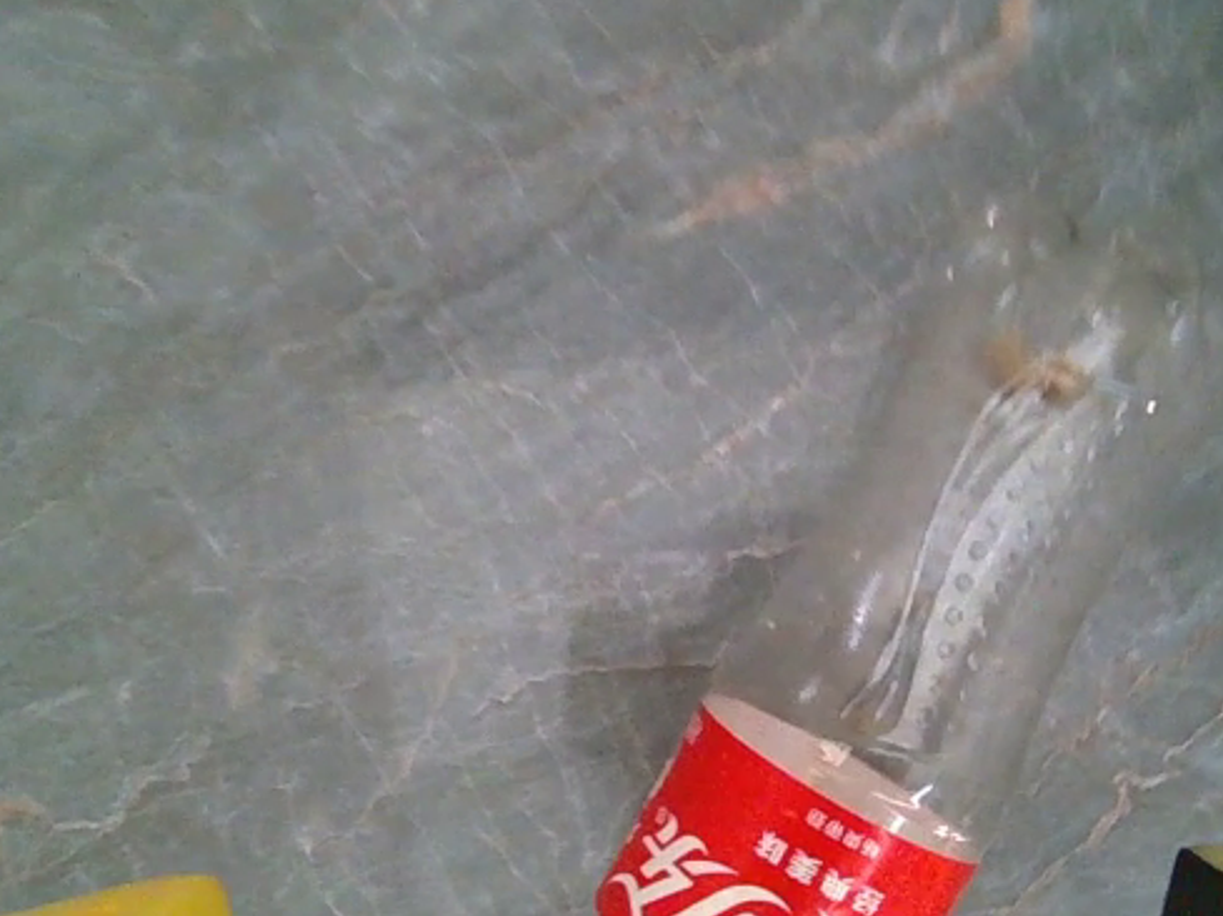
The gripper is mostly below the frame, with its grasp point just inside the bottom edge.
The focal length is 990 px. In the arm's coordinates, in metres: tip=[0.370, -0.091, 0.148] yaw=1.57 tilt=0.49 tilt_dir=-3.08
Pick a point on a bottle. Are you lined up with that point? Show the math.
Bottle: at (779, 894)
Where the gripper would land: (713, 741)
Gap right in the picture ≈ 0.011 m
Gap up in the picture ≈ -0.024 m
Picture right, in the arm's axes = (cos(yaw), sin(yaw)) = (cos(1.57), sin(1.57)) = (0.001, 1.000)
Picture up, in the arm's axes = (-sin(yaw), cos(yaw)) = (-1.000, 0.001)
Move = gap right * picture right + gap up * picture up = 0.011 * (0.001, 1.000) + (-0.024) * (-1.000, 0.001) = (0.024, 0.011) m
Target = tip + move = (0.370, -0.091) + (0.024, 0.011) = (0.394, -0.080) m
Distance to move = sqrt(0.024^2 + 0.011^2) = 0.026 m
Lined up (within 0.02 m)? 0.026 >= 0.02, so no
